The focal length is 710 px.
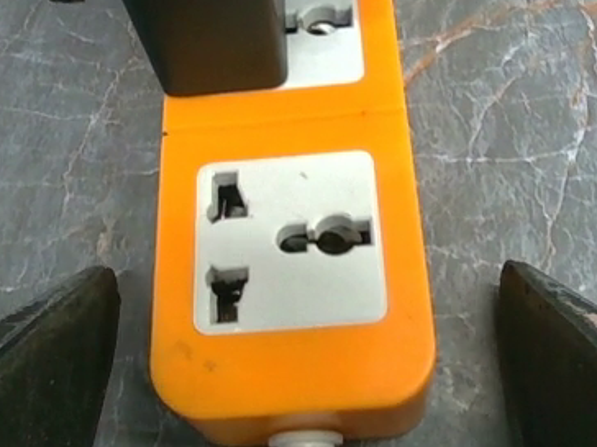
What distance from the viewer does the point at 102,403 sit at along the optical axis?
13.8 centimetres

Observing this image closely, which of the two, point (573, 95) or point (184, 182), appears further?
point (573, 95)

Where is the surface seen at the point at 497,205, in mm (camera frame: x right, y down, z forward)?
(46, -4, 161)

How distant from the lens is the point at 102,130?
180mm

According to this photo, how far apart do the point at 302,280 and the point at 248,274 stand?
1.1 centimetres

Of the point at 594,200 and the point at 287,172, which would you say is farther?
the point at 594,200

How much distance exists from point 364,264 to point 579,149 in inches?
2.83

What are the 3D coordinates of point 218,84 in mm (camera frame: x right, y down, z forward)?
(-16, -28, 139)

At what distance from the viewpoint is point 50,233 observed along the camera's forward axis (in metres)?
0.169

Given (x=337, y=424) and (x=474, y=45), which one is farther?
(x=474, y=45)

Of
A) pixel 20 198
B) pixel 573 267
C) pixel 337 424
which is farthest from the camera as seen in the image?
pixel 20 198

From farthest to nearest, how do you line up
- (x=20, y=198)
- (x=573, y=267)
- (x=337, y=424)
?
(x=20, y=198) > (x=573, y=267) > (x=337, y=424)

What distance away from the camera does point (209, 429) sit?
12.4cm

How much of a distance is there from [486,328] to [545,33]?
0.264 ft

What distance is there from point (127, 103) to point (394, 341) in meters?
0.101

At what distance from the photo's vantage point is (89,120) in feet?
0.596

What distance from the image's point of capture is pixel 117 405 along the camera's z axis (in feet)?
0.496

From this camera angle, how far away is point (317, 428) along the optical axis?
127 mm

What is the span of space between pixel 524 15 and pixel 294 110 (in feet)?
0.263

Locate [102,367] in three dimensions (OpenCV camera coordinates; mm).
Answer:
(-37, 27, 137)

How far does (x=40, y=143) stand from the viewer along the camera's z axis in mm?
180

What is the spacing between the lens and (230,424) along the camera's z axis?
121mm
